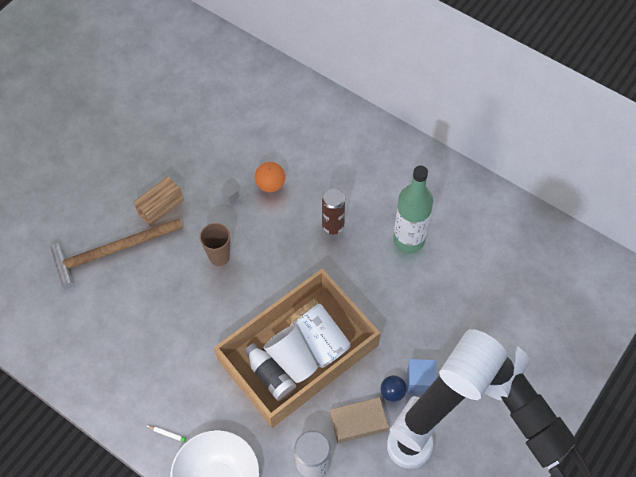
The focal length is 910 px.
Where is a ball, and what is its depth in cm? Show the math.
Position in the image: (393, 388)
Opposite edges: (384, 379), (402, 398)
Size in pixels = sqrt((402 - 384)^2 + (398 - 379)^2) = 26 px
Physical size: about 5.5 cm
Depth = focal length * physical size / size in pixels = 910 * 5.5 / 26 = 192.5 cm
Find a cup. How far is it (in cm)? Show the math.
Position in the image: (215, 240)
Opposite edges: (214, 222), (214, 265)
Size in pixels = 265 - 222 = 43 px
Physical size: about 10.1 cm
Depth = focal length * physical size / size in pixels = 910 * 10.1 / 43 = 213.7 cm
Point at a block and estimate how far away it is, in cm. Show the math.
Position in the image: (158, 200)
Opposite edges: (140, 215), (178, 186)
Size in pixels = sqrt((178 - 140)^2 + (215 - 186)^2) = 48 px
Physical size: about 11.3 cm
Depth = focal length * physical size / size in pixels = 910 * 11.3 / 48 = 214.2 cm
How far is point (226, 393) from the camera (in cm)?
199.2
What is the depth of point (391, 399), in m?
1.95
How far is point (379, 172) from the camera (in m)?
2.25
